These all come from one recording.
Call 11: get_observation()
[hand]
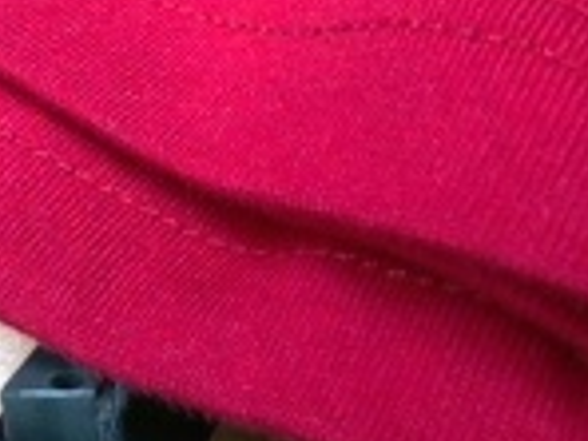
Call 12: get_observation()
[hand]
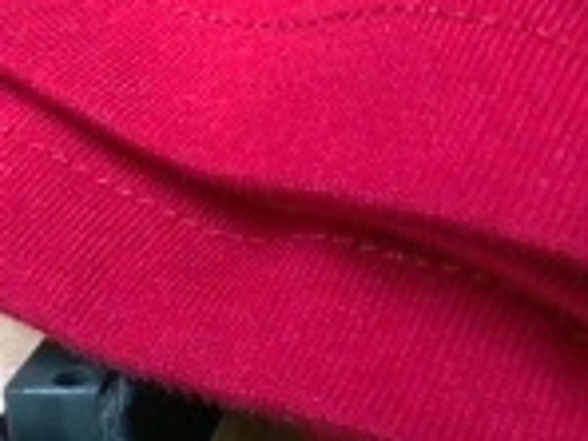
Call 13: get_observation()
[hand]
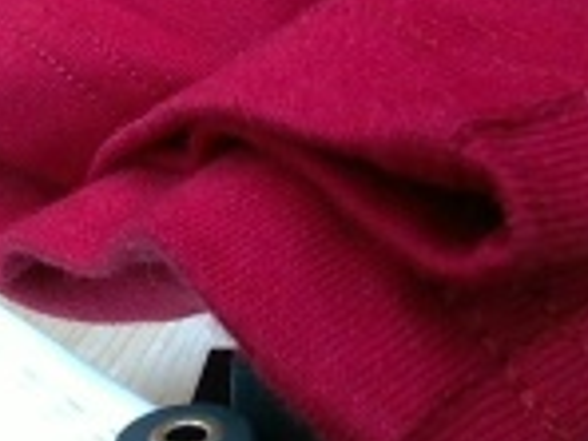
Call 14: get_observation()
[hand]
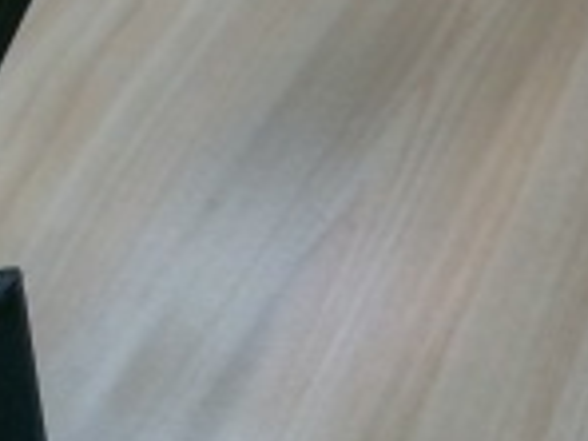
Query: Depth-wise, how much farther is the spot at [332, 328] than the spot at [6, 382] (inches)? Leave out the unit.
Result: 4.9
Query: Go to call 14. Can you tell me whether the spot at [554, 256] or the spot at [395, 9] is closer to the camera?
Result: spot at [554, 256]
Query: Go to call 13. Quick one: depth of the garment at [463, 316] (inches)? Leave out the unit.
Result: 2.9
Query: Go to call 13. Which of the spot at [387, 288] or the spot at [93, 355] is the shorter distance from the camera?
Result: spot at [387, 288]
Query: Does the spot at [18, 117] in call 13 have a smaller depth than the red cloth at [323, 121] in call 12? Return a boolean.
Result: False
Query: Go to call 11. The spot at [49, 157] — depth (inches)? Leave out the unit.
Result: 3.6
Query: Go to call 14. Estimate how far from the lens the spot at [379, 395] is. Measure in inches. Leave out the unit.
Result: 7.6
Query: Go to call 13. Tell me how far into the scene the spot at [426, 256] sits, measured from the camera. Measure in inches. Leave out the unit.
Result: 2.8
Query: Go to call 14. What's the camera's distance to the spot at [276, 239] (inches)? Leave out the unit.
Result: 9.0
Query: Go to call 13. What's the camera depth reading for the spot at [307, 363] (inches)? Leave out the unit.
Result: 2.8
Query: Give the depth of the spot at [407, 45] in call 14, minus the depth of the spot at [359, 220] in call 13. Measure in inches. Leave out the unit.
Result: 7.6
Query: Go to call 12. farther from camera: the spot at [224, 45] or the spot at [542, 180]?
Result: spot at [224, 45]
